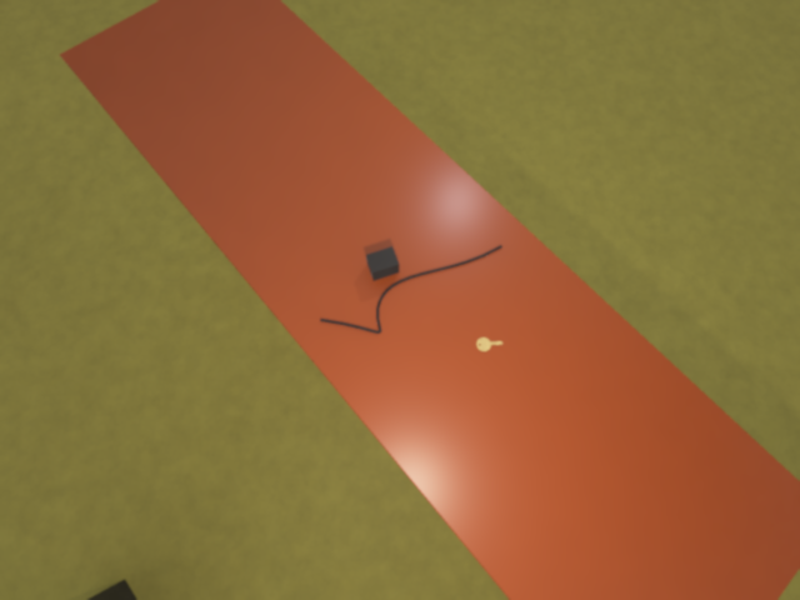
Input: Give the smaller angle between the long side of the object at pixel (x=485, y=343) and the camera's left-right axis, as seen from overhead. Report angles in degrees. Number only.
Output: 23
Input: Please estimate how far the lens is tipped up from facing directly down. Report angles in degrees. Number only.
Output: 18
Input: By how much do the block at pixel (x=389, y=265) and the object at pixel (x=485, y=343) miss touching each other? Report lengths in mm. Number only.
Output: 215
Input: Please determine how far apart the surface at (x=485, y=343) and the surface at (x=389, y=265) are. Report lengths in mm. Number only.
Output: 247
